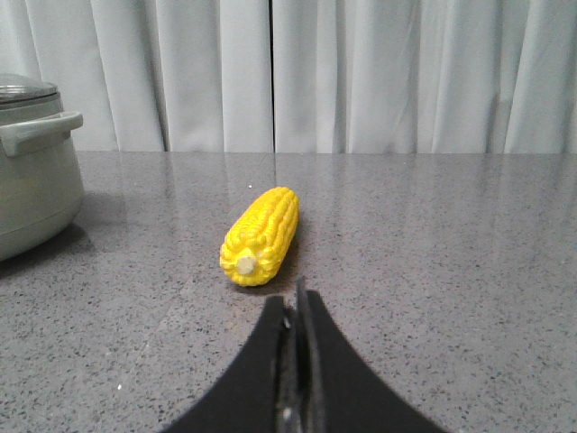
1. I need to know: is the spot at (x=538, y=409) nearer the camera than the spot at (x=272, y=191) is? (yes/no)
yes
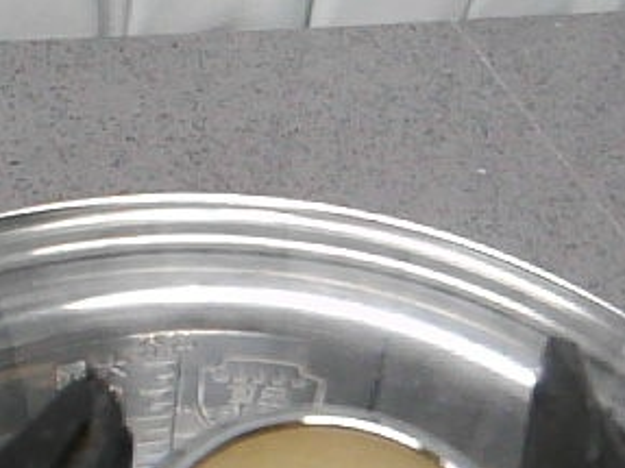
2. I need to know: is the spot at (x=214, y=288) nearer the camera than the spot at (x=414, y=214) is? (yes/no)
yes
